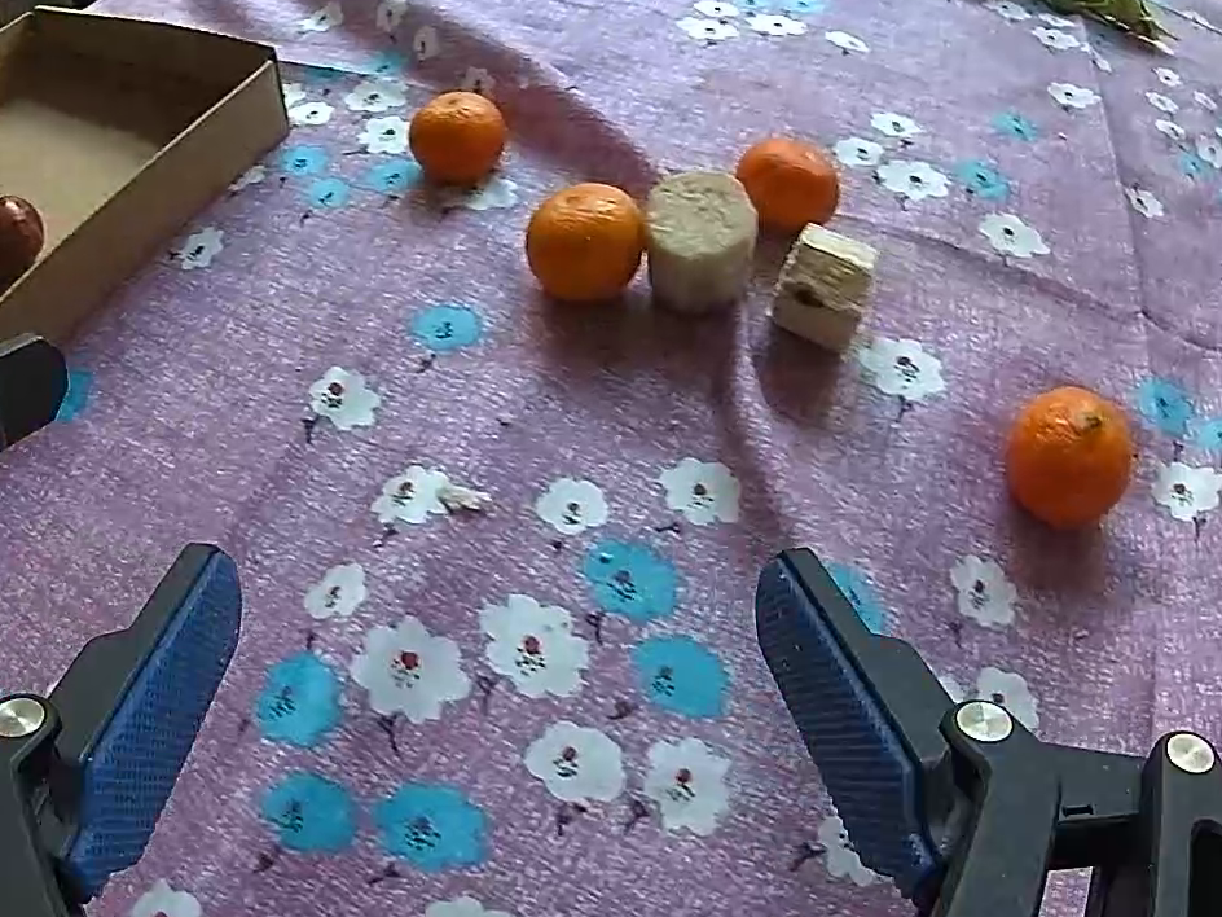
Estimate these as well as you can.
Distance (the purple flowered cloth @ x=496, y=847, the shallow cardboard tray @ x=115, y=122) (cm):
33.8
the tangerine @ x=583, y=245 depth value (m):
0.218
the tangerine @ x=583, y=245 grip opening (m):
0.034
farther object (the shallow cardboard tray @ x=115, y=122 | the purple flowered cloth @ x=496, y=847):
shallow cardboard tray
